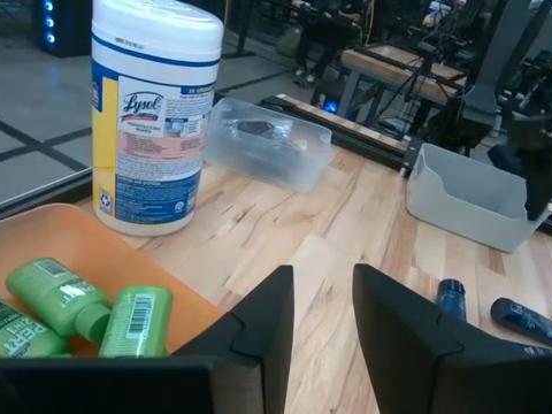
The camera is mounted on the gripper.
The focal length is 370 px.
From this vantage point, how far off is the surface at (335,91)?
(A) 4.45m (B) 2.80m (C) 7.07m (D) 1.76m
B

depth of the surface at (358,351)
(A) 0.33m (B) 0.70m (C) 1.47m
A

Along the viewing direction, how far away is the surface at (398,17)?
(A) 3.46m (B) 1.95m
A

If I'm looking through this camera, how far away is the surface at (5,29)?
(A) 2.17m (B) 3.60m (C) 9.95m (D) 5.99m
B

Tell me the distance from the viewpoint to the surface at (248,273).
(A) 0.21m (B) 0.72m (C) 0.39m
C

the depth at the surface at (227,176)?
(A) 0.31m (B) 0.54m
B

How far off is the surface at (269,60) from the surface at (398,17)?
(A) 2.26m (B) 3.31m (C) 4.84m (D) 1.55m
A

